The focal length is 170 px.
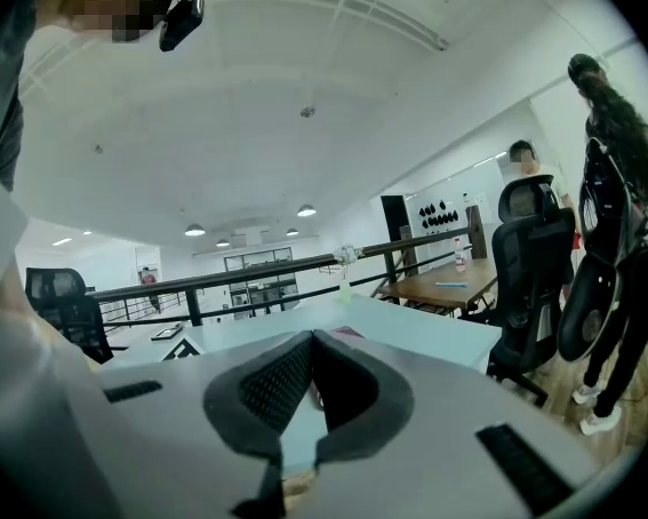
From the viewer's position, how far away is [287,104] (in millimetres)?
2066

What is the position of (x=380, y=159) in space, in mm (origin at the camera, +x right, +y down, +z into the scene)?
(1086, -1879, 2903)

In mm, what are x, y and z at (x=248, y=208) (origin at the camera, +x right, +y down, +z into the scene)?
(-2400, -1612, 5040)

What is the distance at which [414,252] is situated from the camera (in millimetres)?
3222

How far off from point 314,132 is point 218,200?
3.13 metres

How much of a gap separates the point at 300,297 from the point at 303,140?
3.22 meters

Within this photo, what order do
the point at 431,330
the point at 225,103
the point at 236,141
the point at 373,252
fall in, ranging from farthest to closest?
1. the point at 236,141
2. the point at 225,103
3. the point at 373,252
4. the point at 431,330

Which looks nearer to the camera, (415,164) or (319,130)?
(415,164)

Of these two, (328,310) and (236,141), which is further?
(236,141)

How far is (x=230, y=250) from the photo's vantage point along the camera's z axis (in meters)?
6.40

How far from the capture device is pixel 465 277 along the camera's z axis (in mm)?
846

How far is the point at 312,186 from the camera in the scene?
482.9 cm

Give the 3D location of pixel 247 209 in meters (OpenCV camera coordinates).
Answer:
(-2.467, -1.595, 5.101)

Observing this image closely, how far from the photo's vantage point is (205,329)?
0.74 metres

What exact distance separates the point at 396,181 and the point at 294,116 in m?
2.11

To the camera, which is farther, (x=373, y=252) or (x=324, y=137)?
(x=324, y=137)

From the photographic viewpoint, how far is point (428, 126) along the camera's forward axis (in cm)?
185.9

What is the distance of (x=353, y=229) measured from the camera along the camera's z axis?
16.692ft

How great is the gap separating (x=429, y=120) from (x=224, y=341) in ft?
10.47

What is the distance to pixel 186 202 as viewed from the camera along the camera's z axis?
3.64 metres

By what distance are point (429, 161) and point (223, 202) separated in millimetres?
4921

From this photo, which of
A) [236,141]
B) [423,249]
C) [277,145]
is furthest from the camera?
[423,249]

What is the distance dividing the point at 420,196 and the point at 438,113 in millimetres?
2728
